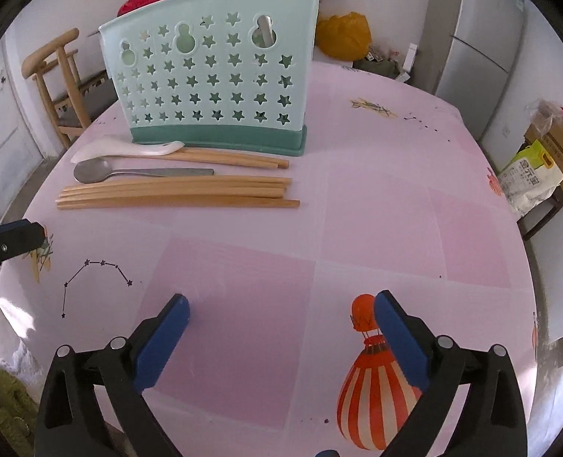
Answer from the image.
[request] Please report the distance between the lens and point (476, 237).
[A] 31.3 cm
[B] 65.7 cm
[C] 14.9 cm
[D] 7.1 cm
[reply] [C] 14.9 cm
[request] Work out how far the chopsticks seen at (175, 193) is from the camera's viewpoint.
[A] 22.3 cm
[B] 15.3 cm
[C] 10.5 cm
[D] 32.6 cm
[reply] [B] 15.3 cm
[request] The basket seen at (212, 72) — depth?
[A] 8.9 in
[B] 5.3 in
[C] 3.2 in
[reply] [B] 5.3 in
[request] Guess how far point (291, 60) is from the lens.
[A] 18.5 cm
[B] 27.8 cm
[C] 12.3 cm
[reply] [C] 12.3 cm
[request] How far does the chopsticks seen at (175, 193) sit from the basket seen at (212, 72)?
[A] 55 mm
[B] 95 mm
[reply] [B] 95 mm
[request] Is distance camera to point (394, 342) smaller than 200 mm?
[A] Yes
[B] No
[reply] [A] Yes
